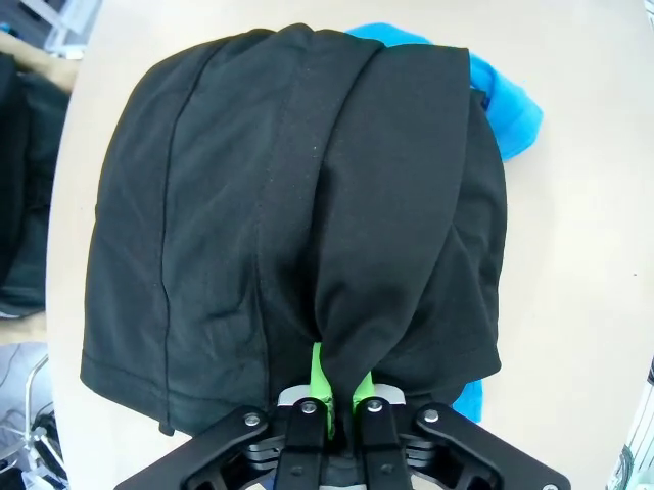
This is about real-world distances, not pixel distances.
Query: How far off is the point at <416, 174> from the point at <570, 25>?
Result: 286 millimeters
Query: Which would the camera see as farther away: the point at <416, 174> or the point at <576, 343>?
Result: the point at <576, 343>
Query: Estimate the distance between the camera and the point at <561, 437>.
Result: 249 millimeters
